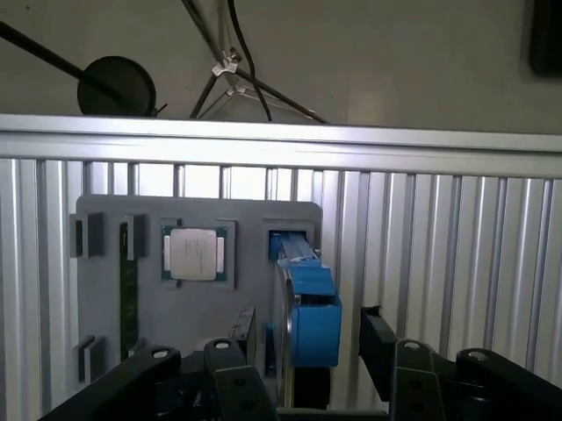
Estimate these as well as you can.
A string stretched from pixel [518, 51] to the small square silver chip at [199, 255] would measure 129.4 centimeters.
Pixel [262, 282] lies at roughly 29.3 centimeters from the camera.
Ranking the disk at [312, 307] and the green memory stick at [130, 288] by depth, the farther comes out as the green memory stick.
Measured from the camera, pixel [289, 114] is 108.0 centimeters away.
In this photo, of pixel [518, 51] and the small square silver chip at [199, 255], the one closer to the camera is the small square silver chip at [199, 255].
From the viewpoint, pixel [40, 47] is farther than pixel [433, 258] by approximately 44.8 centimeters.
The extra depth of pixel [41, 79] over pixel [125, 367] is 101.9 centimeters.
